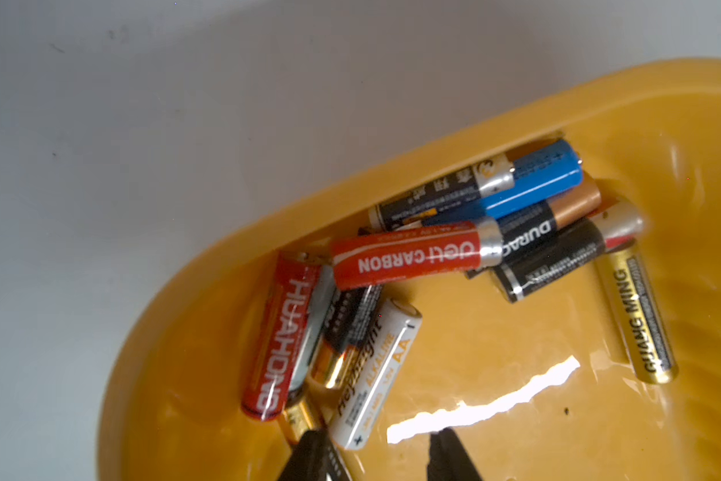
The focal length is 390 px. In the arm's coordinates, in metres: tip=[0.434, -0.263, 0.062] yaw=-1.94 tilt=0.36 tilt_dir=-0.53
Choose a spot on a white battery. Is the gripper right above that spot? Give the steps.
White battery: pixel (392, 334)
Going straight down, the gripper lands at: (376, 382)
Gap right in the image ≈ 0.006 m
Gap up in the image ≈ 0.016 m
Image right, in the arm's axes = (cos(yaw), sin(yaw)) = (cos(-1.94), sin(-1.94)) = (-0.361, -0.933)
Image up, in the arm's axes = (-sin(yaw), cos(yaw)) = (0.933, -0.361)
Move = gap right * image right + gap up * image up = 0.006 * (-0.361, -0.933) + 0.016 * (0.933, -0.361) = (0.013, -0.011) m
New position = tip + move = (0.434, -0.263) + (0.013, -0.011) = (0.447, -0.274) m
Length of the move = sqrt(0.013^2 + (-0.011)^2) = 0.017 m
Lined up (within 0.02 m)? 0.017 < 0.02, so yes
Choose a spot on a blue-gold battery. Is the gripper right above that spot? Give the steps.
Blue-gold battery: pixel (549, 169)
Going straight down, the gripper lands at: (376, 382)
Gap right in the image ≈ 0.049 m
Gap up in the image ≈ 0.063 m
Image right, in the arm's axes = (cos(yaw), sin(yaw)) = (cos(-1.94), sin(-1.94)) = (-0.361, -0.933)
Image up, in the arm's axes = (-sin(yaw), cos(yaw)) = (0.933, -0.361)
Move = gap right * image right + gap up * image up = 0.049 * (-0.361, -0.933) + 0.063 * (0.933, -0.361) = (0.041, -0.068) m
New position = tip + move = (0.434, -0.263) + (0.041, -0.068) = (0.475, -0.331) m
Length of the move = sqrt(0.041^2 + (-0.068)^2) = 0.079 m
Lined up (within 0.02 m)? 0.079 >= 0.02, so no
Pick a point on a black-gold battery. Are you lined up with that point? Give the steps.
Black-gold battery: pixel (625, 281)
Going straight down, the gripper lands at: (376, 382)
Gap right in the image ≈ 0.082 m
Gap up in the image ≈ 0.030 m
Image right, in the arm's axes = (cos(yaw), sin(yaw)) = (cos(-1.94), sin(-1.94)) = (-0.361, -0.933)
Image up, in the arm's axes = (-sin(yaw), cos(yaw)) = (0.933, -0.361)
Move = gap right * image right + gap up * image up = 0.082 * (-0.361, -0.933) + 0.030 * (0.933, -0.361) = (-0.002, -0.087) m
New position = tip + move = (0.434, -0.263) + (-0.002, -0.087) = (0.432, -0.350) m
Length of the move = sqrt((-0.002)^2 + (-0.087)^2) = 0.087 m
Lined up (within 0.02 m)? 0.087 >= 0.02, so no
